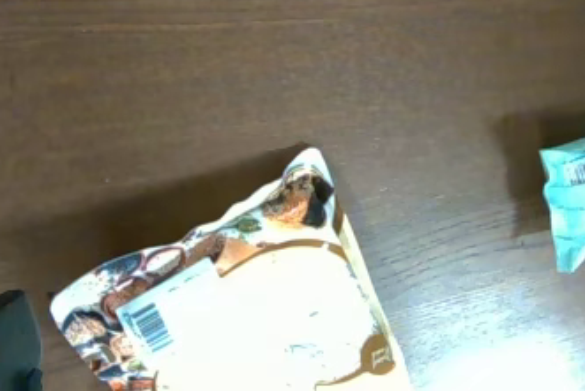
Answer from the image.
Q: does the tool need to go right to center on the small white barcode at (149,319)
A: no
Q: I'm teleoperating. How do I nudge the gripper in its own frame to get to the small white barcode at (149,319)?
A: left 8.4 centimetres, down 13.4 centimetres, forward 13.0 centimetres
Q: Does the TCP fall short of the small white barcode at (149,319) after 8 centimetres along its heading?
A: yes
